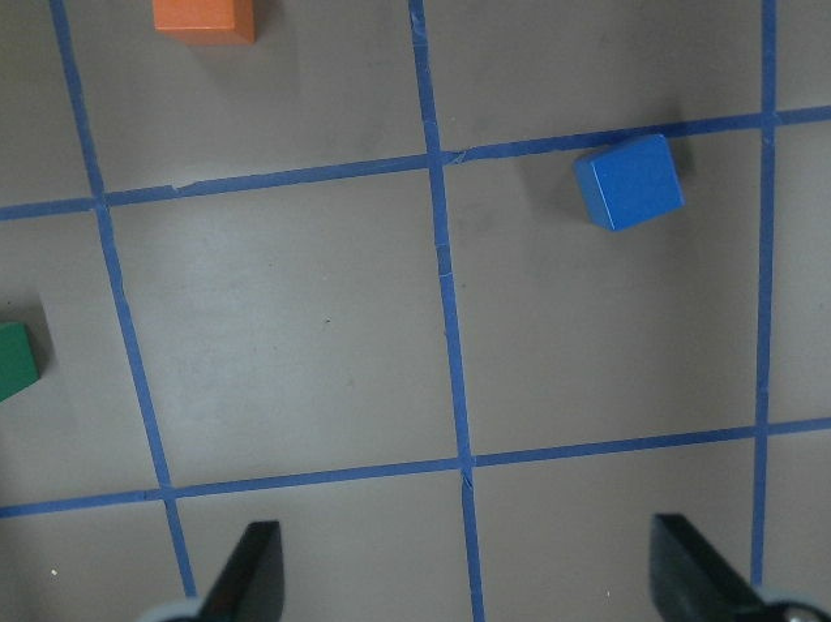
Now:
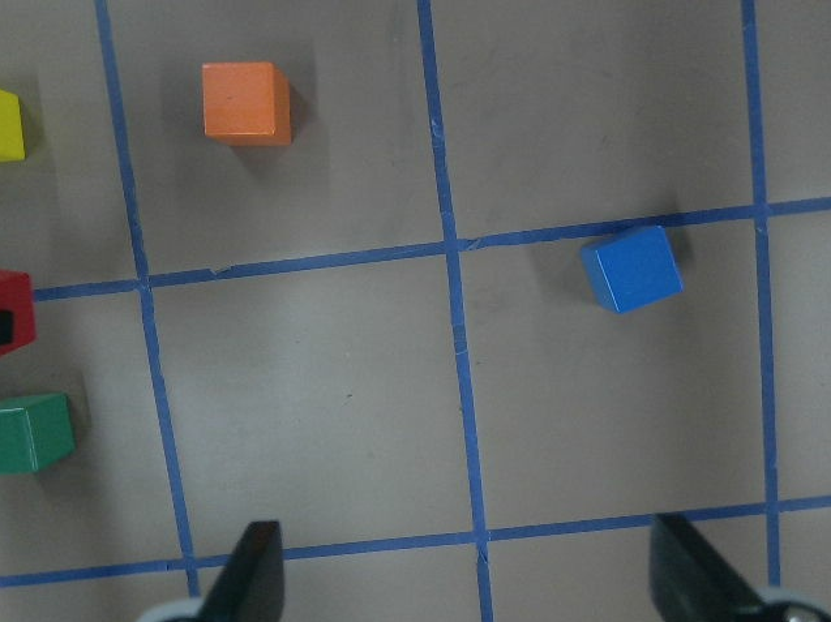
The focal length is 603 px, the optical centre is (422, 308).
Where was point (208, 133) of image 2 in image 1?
[159, 28]
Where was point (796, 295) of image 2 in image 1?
[800, 212]
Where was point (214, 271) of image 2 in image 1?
[176, 188]
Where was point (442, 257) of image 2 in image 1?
[425, 171]
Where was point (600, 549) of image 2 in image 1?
[586, 474]
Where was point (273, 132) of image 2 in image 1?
[233, 26]
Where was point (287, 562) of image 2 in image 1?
[268, 493]
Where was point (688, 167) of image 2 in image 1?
[693, 70]
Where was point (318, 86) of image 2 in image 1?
out of view
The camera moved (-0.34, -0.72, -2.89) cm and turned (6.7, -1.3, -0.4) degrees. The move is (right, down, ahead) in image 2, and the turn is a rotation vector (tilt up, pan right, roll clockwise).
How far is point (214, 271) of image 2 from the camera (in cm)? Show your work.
Same point in image 1: (176, 188)
Lens distortion: small
Corrected for the turn = (176, 188) rotated by (-6.7, 1.3, 0.4) degrees = (196, 259)
Disparity in x = 196 - 214 = -18 px
Pixels from centre = 196 - 422 = -226 px
Depth = (focal length × move right - pixels from centre × move ahead) / disparity = (603 × (-0.34) - (-226) × (-2.89)) / (-18) = (-205.02 - 653.14) / (-18) = -858.16 / (-18) = 47.7 cm
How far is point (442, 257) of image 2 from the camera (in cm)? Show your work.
Same point in image 1: (425, 171)
Lens distortion: small
Corrected for the turn = (425, 171) rotated by (-6.7, 1.3, 0.4) degrees = (439, 244)
Disparity in y = 244 - 257 = -13 px
Pixels from centre = 244 - 308 = -64 px
Depth = (focal length × move down - pixels from centre × move ahead) / disparity = (603 × (-0.72) - (-64) × (-2.89)) / (-13) = (-434.16 - 184.96) / (-13) = -619.12 / (-13) = 47.6 cm
